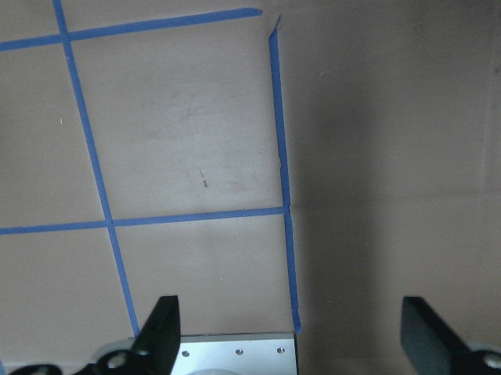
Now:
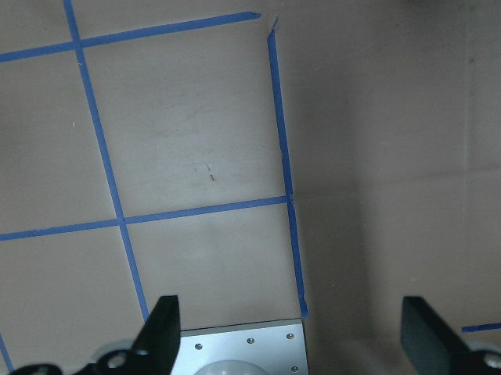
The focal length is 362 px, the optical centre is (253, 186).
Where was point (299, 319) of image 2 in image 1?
[291, 333]
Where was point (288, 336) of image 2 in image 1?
[279, 350]
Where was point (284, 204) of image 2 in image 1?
[281, 215]
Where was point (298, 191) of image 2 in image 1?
[296, 202]
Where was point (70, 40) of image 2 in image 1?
[58, 32]
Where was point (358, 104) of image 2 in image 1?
[365, 113]
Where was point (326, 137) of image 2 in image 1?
[329, 148]
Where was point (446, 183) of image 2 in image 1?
[458, 203]
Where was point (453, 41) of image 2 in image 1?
[477, 47]
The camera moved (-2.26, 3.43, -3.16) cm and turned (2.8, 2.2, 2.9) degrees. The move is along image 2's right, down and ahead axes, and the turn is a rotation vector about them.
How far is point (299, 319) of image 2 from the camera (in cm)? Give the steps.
Same point in image 1: (291, 333)
Lens distortion: small
With the camera's turn undone = (291, 333) rotated by (-2.8, -2.2, -2.9) degrees = (286, 352)
Parallax in y = 352 - 319 = 33 px
Pixels from centre = 352 - 186 = 166 px
Depth = (focal length * move down - pixels from centre * move ahead) / parallax = (362 * 3.43 - 166 * (-3.16)) / 33 = (1241.66 - (-524.56)) / 33 = 1766.22 / 33 = 53.5 cm
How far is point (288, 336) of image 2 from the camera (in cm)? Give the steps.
Same point in image 1: (279, 350)
Lens distortion: small
With the camera's turn undone = (279, 350) rotated by (-2.8, -2.2, -2.9) degrees = (274, 370)
Parallax in y = 370 - 336 = 34 px
Pixels from centre = 370 - 186 = 184 px
Depth = (focal length * move down - pixels from centre * move ahead) / parallax = (362 * 3.43 - 184 * (-3.16)) / 34 = (1241.66 - (-581.44)) / 34 = 1823.1 / 34 = 53.6 cm
